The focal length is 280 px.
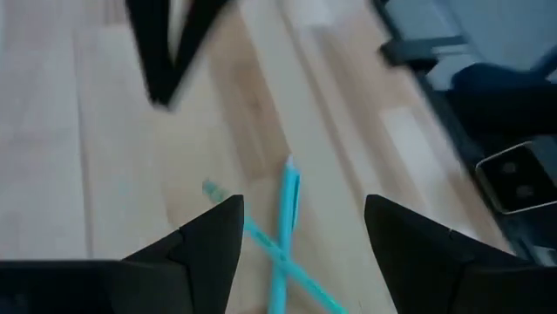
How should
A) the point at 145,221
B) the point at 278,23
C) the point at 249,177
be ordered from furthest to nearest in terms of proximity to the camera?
the point at 278,23
the point at 249,177
the point at 145,221

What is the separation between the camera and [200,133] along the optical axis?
0.647ft

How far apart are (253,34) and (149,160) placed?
142 mm

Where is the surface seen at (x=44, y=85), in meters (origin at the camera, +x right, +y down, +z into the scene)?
(-0.157, -0.048, 0.189)

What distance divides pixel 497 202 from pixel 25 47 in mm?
361

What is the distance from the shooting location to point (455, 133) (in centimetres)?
24.7

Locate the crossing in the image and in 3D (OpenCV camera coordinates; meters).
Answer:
(278, 249), at (0.000, 0.056, 0.173)

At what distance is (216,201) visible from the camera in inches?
7.06

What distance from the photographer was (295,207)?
187mm

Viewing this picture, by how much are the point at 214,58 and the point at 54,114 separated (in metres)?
0.117

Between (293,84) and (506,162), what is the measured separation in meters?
0.169

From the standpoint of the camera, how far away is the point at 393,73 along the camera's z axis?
26.3cm

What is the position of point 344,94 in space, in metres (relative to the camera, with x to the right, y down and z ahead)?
(0.056, -0.053, 0.240)

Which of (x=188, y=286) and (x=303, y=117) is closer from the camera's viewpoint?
(x=188, y=286)

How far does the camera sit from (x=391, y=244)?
8.5 centimetres

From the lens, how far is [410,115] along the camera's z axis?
24.5 centimetres

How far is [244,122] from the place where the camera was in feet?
0.683

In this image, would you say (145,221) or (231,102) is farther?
(231,102)
